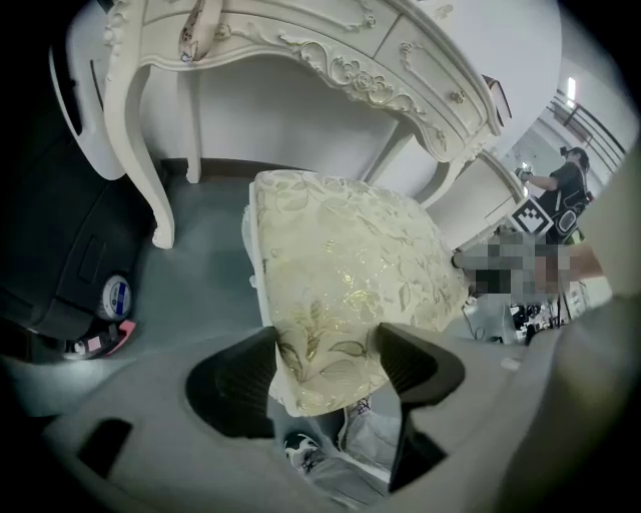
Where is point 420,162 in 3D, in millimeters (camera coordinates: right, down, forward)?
(636, -620, 813)

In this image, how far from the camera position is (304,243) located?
0.341 feet

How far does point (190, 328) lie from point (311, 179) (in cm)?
51.9

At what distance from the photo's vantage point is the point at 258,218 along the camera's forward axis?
10.7 centimetres

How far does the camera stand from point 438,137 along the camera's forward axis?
27.5 centimetres

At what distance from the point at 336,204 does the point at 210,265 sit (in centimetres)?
52.2

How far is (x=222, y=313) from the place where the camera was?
40.1 centimetres

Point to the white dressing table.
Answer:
(332, 55)

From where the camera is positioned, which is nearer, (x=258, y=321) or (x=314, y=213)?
(x=314, y=213)

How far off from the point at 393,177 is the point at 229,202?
996mm

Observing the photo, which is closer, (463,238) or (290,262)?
(290,262)

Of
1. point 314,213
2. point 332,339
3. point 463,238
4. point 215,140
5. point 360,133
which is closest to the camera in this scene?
point 332,339

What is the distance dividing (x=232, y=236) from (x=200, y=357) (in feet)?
1.924

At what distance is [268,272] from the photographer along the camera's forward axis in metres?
0.093

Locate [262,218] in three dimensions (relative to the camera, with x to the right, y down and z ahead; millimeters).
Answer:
(-45, -28, 107)

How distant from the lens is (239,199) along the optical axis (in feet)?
2.041

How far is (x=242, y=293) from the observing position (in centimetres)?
45.5

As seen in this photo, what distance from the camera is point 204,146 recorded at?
0.500 meters
